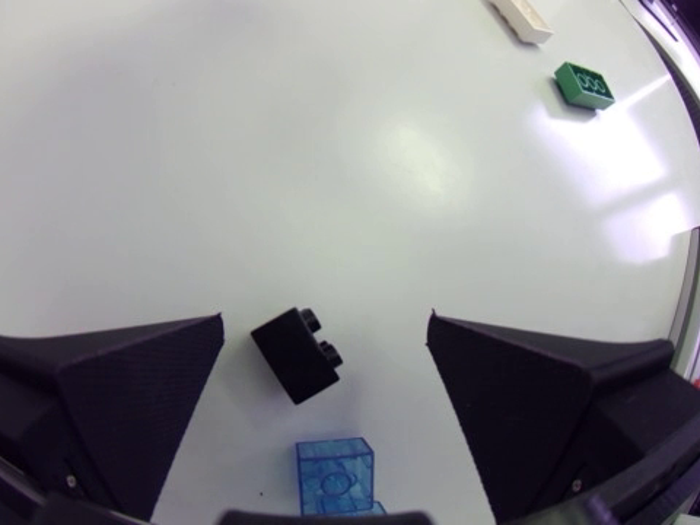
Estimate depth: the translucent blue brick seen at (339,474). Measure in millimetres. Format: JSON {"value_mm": 117}
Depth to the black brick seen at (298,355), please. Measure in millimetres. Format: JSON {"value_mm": 114}
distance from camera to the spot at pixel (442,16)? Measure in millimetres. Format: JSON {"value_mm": 198}
